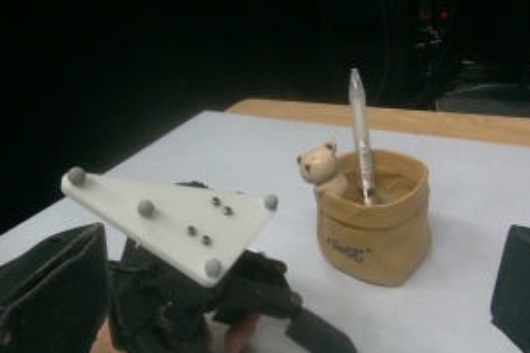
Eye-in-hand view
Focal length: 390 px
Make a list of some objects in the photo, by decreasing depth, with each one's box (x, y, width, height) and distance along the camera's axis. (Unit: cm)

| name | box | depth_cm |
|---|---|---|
| white pen | [349, 69, 27, 137] | 29.2 |
| brown bear pen holder | [317, 150, 115, 136] | 26.3 |

